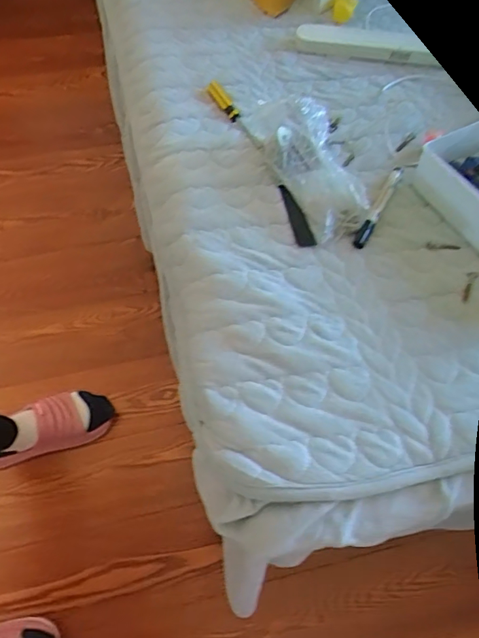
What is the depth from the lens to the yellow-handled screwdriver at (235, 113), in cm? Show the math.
Edges: (208, 83), (262, 149)
True span parallel to the image plane ≈ 11.6 cm
Apparent span = √((262 - 208)² + (149 - 83)²) = 85 px
Focal length ≈ 490 px
Depth = focal length × true span / apparent span = 490 × 11.6 / 85 = 66.9 cm
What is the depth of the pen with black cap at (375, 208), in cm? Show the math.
Edges: (398, 167), (355, 248)
True span parallel to the image plane ≈ 11.2 cm
Apparent span = √((398 - 355)² + (248 - 167)²) = 92 px
Depth = focal length × true span / apparent span = 490 × 11.2 / 92 = 59.7 cm
